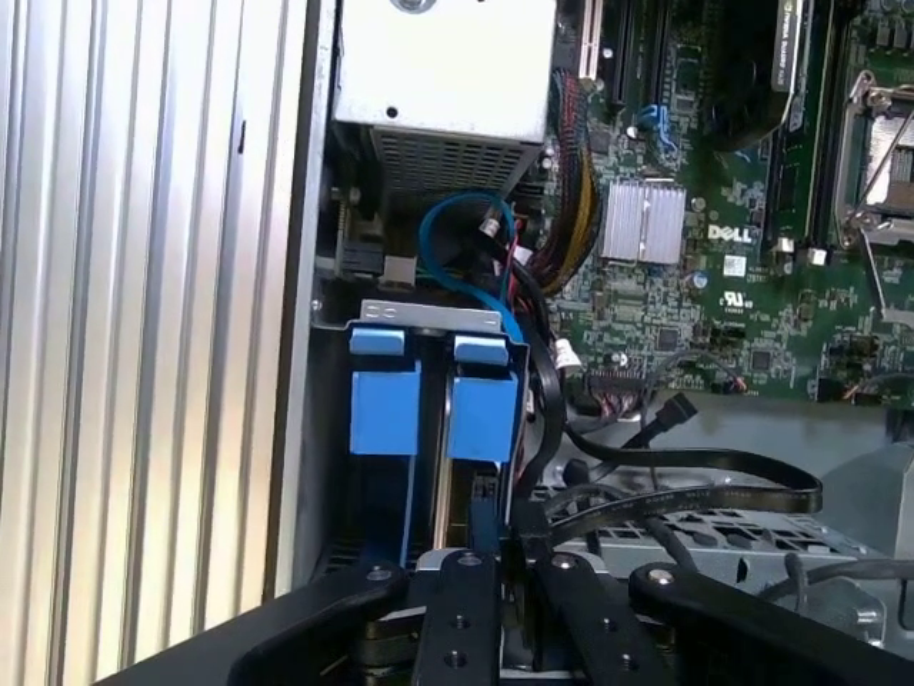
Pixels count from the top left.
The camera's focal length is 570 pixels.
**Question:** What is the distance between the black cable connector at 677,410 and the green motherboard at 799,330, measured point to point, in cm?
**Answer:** 10.0 cm

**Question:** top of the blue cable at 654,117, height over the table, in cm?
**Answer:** 3.5 cm

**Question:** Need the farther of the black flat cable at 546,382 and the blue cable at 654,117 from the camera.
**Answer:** the blue cable

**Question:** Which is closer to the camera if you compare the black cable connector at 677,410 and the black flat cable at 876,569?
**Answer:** the black flat cable

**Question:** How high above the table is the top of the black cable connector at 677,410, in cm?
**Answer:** 4.5 cm

